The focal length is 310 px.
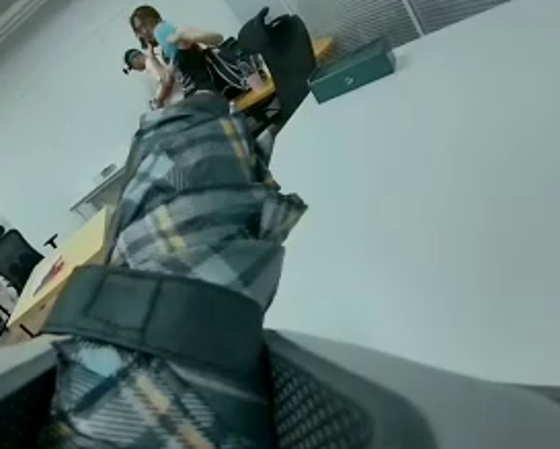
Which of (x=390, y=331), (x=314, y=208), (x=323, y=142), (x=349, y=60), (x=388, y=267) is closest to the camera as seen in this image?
(x=390, y=331)

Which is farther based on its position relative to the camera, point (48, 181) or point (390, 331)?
point (48, 181)

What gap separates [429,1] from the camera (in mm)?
1132

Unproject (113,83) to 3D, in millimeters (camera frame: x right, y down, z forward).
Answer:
(-1654, -1443, 2627)

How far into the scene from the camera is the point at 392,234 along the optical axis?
0.410 m

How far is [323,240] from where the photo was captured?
474 mm

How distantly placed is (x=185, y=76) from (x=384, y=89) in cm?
142.3

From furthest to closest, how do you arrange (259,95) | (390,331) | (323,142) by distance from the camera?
(259,95)
(323,142)
(390,331)

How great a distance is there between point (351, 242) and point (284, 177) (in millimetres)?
288

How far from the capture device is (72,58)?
93.89 inches

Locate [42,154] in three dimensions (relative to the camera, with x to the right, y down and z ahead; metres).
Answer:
(-2.499, -0.683, 2.588)

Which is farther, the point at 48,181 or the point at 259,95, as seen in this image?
the point at 48,181

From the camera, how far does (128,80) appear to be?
267.3 cm

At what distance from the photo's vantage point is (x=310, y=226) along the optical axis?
0.512 metres

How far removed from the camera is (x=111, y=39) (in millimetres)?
2470

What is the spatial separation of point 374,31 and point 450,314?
1729 mm

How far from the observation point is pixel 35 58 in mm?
2231

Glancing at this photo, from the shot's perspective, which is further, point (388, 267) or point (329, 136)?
point (329, 136)

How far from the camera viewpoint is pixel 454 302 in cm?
30.4

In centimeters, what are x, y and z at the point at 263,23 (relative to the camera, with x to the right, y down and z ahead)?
(-2.7, -79.4, 109.1)

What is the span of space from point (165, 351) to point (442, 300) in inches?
12.10

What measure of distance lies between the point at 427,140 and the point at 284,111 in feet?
3.675

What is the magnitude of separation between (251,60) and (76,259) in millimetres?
1501
